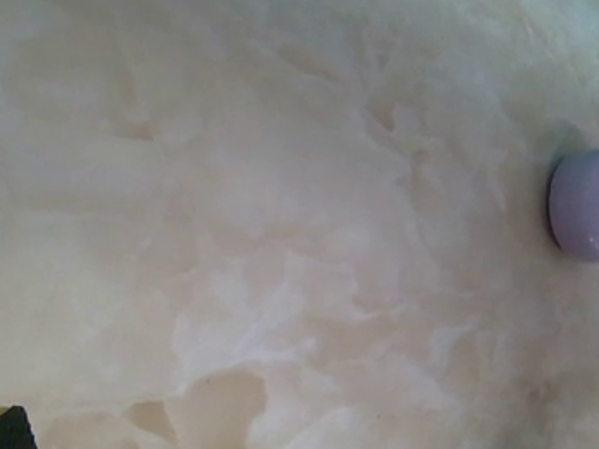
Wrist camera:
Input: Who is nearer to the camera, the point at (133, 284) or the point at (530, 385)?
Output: the point at (133, 284)
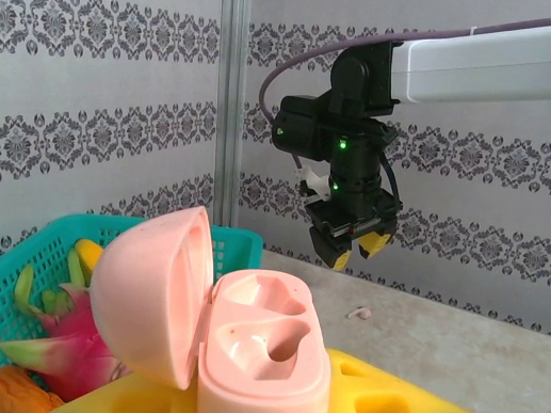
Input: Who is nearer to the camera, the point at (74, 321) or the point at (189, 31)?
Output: the point at (74, 321)
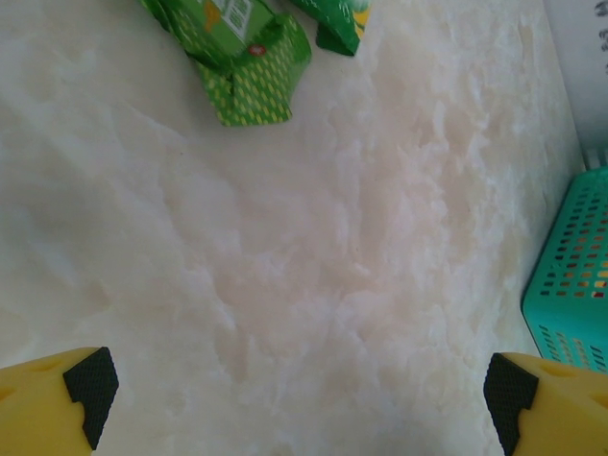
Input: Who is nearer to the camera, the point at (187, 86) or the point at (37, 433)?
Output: the point at (37, 433)
